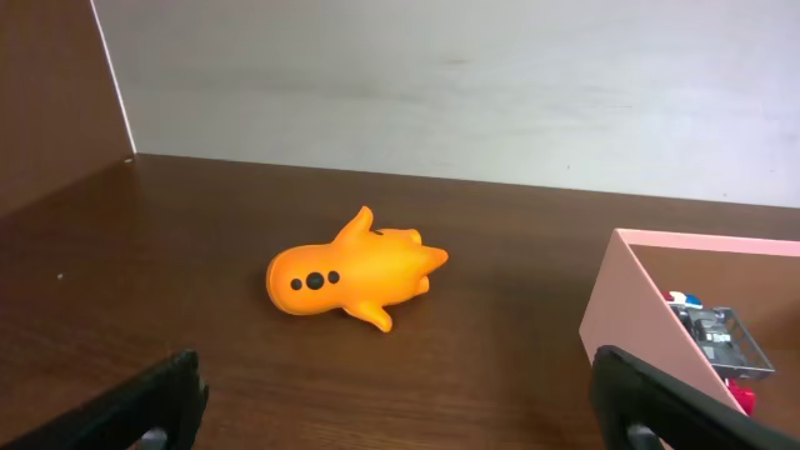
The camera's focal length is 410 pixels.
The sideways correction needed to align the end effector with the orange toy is 1.3 in left.
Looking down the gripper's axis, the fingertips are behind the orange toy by 8.0 in.
